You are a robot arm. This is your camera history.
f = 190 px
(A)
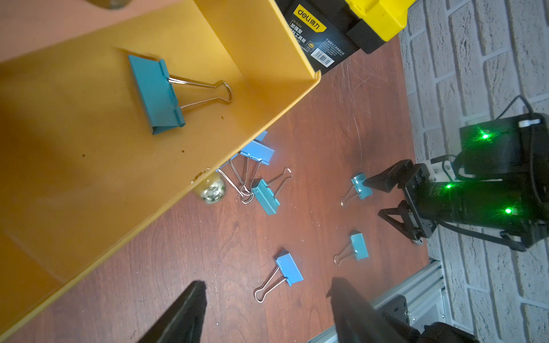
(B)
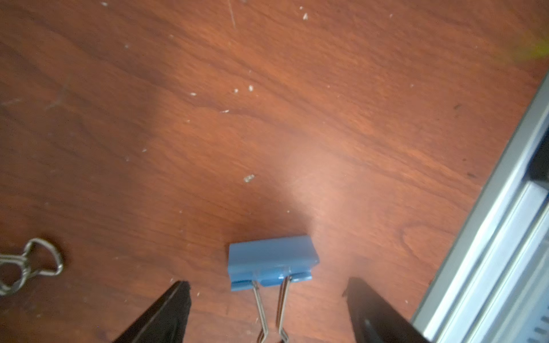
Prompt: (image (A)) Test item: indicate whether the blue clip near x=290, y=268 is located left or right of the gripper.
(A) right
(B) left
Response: A

